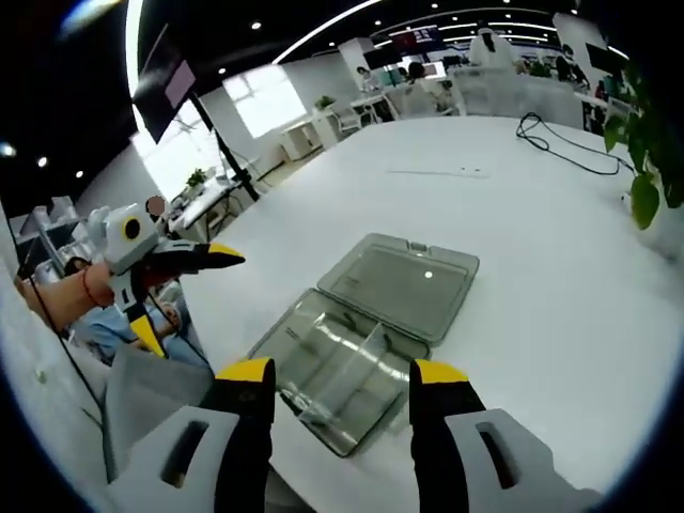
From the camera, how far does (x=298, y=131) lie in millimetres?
4151

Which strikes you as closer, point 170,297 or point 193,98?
point 193,98

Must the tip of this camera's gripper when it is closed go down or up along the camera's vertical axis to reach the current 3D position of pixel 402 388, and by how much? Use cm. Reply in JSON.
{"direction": "down", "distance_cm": 5.8}

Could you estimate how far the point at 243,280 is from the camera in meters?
0.430

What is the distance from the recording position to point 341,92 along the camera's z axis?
4924 millimetres

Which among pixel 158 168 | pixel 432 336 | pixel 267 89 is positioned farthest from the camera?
pixel 267 89

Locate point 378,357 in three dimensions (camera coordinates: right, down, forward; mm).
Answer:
(37, 99, 216)

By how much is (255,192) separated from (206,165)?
4.028 meters

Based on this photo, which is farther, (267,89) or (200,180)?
(267,89)

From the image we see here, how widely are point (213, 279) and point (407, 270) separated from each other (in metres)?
0.462

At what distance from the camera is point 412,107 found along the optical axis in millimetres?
1676

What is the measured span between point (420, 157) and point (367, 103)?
309.9cm

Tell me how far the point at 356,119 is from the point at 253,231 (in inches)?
127.16

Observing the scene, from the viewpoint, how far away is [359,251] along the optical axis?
0.308 meters

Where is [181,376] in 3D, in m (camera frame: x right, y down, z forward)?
(-0.232, 0.165, 0.232)

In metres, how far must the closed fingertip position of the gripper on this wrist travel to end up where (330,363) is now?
0.120

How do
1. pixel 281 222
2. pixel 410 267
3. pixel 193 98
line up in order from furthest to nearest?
pixel 193 98
pixel 281 222
pixel 410 267

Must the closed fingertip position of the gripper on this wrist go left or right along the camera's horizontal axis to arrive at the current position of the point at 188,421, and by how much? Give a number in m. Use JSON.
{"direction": "left", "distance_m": 0.048}

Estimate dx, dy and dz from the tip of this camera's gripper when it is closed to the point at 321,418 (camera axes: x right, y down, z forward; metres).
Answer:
(-0.024, 0.083, 0.046)

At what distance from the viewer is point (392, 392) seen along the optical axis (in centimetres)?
18.4

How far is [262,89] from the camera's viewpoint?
3.871 metres

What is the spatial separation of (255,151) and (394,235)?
5.068 m

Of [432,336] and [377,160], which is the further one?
[377,160]

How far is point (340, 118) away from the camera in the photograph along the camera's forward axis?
3122 millimetres

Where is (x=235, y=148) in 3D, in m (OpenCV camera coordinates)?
(-2.307, -2.452, 4.052)

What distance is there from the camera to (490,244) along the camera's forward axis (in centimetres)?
25.9

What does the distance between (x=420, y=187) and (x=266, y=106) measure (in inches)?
211.14
